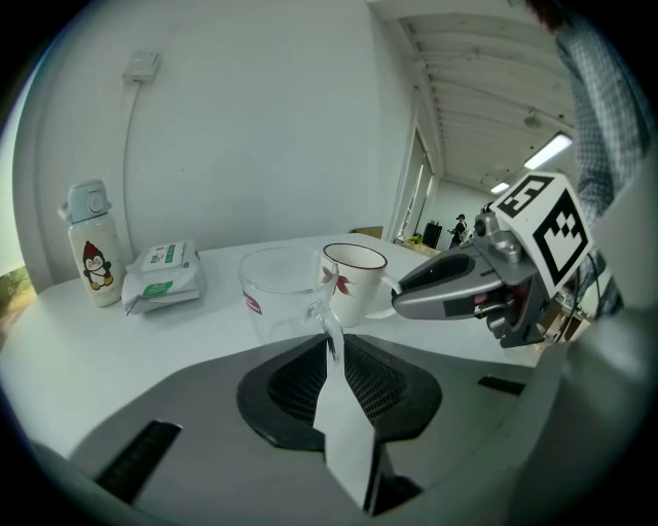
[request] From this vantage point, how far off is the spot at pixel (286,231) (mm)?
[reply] Approx. 637 mm.
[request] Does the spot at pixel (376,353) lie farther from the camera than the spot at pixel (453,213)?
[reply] No.
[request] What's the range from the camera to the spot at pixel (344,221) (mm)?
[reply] Approx. 938 mm.
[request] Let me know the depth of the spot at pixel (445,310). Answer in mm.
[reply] Approx. 112 mm.
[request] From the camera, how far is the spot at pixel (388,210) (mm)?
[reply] Approx. 1427 mm.
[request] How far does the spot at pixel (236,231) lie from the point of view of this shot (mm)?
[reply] Approx. 476 mm.
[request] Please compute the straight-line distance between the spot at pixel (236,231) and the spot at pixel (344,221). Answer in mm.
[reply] Approx. 634 mm.
